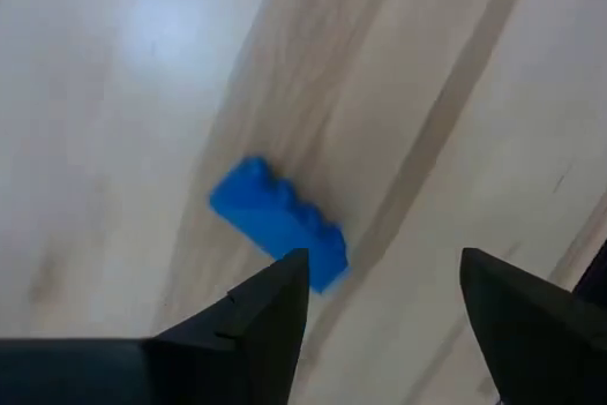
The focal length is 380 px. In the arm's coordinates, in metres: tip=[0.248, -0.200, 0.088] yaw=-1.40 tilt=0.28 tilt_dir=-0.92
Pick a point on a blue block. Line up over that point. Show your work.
Blue block: pixel (277, 220)
Spot straight below the gripper: (328, 207)
Gap right in the picture ≈ -0.027 m
Gap up in the picture ≈ 0.005 m, after correcting for the viewing angle (in raw pixels, the point is below the landing spot)
Picture right, in the arm's axes = (cos(yaw), sin(yaw)) = (cos(-1.40), sin(-1.40)) = (0.170, -0.985)
Picture up, in the arm's axes = (-sin(yaw), cos(yaw)) = (0.985, 0.170)
Move = gap right × picture right + gap up × picture up = -0.027 × (0.170, -0.985) + 0.005 × (0.985, 0.170) = (0.000, 0.027) m
New position = tip + move = (0.248, -0.200) + (0.000, 0.027) = (0.248, -0.173) m
Distance to move = √(0.000² + 0.027²) = 0.027 m
Lined up to begin with (within 0.02 m)? 0.027 ≥ 0.02, so no
